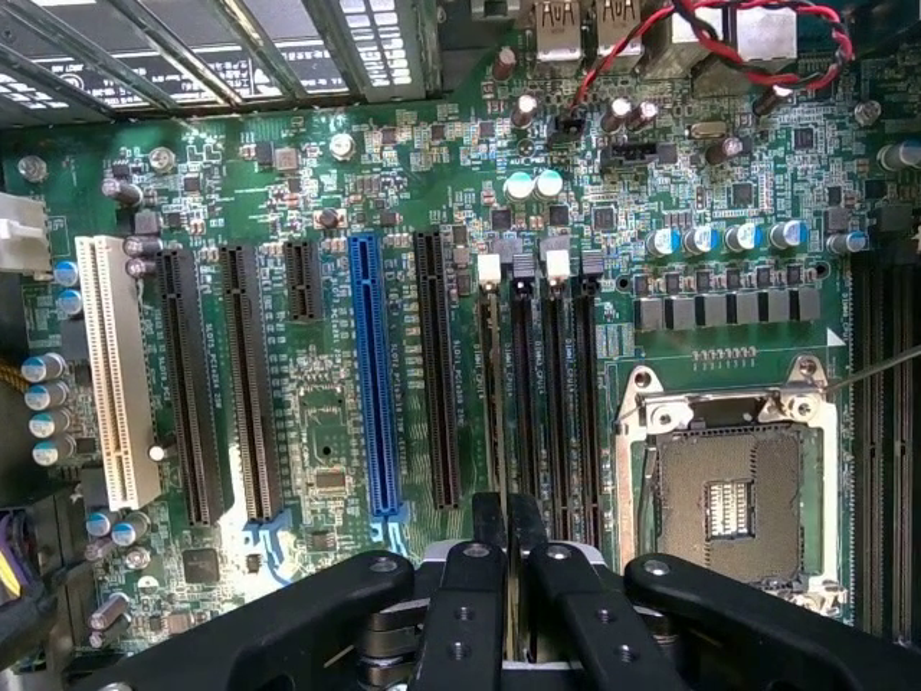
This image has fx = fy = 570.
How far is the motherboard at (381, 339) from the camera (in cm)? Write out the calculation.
Actual size ≈ 27.6 cm
Opposite edges: (34, 355), (852, 319)
Size in the image = sqrt((852 - 34)^2 + (355 - 319)^2) = 819 px
Depth = focal length * actual size / size in the image = 570 * 27.6 / 819 = 19.2 cm
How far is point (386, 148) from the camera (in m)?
0.184
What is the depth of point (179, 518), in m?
0.194
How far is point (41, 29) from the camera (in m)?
0.125
